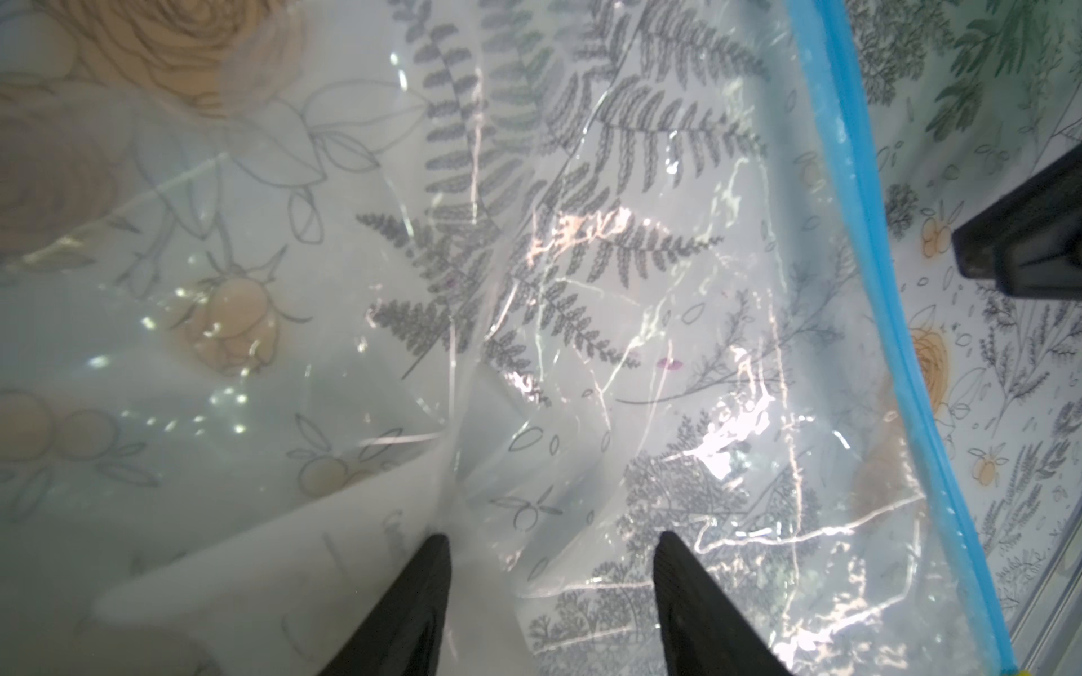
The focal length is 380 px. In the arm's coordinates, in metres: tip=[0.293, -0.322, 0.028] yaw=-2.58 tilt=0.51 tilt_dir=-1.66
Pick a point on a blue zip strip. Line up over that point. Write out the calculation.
Blue zip strip: at (843, 76)
Going straight down, the gripper lands at: (536, 530)
Gap right in the picture ≈ 0.099 m
Gap up in the picture ≈ 0.125 m
Picture right, in the arm's axes = (cos(yaw), sin(yaw)) = (cos(-2.58), sin(-2.58)) = (-0.846, -0.533)
Picture up, in the arm's axes = (-sin(yaw), cos(yaw)) = (0.533, -0.846)
Move = gap right × picture right + gap up × picture up = 0.099 × (-0.846, -0.533) + 0.125 × (0.533, -0.846) = (-0.017, -0.159) m
Target = tip + move = (0.293, -0.322) + (-0.017, -0.159) = (0.276, -0.481) m
Length of the move = √((-0.017)² + (-0.159)²) = 0.160 m
Lined up before moving (within 0.02 m)? 0.160 ≥ 0.02, so no
